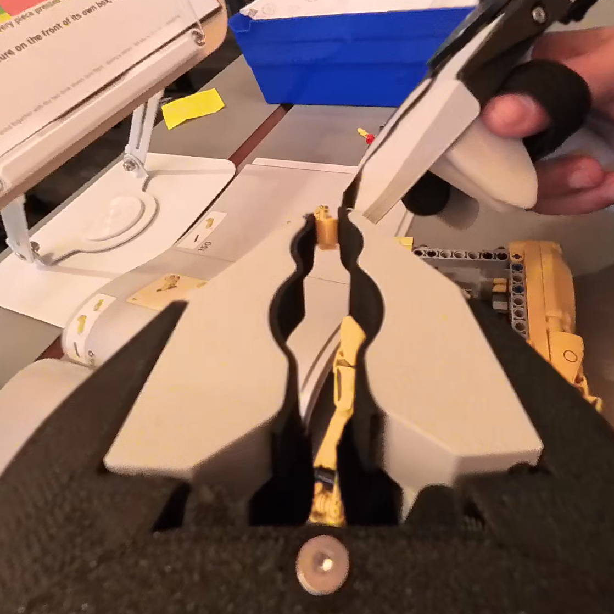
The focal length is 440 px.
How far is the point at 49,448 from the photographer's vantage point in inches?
2.81

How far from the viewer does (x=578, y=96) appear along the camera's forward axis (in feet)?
0.48

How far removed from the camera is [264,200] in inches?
15.98

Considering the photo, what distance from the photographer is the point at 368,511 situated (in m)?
0.20

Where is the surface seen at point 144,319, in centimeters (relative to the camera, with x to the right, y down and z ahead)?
(-10.6, 0.5, 30.3)

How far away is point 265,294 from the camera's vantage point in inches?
3.86

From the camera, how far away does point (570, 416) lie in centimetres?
7.1

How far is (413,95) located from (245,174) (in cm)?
26.9

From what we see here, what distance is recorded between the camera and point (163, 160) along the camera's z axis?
1.621 ft

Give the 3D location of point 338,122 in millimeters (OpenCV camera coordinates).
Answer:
(35, -206, 465)

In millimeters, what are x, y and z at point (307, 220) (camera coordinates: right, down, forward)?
(1, -26, 125)

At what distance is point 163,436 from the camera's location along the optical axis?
2.83 inches

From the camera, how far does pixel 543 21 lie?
0.14 metres

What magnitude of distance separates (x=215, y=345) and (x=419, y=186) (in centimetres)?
13.1
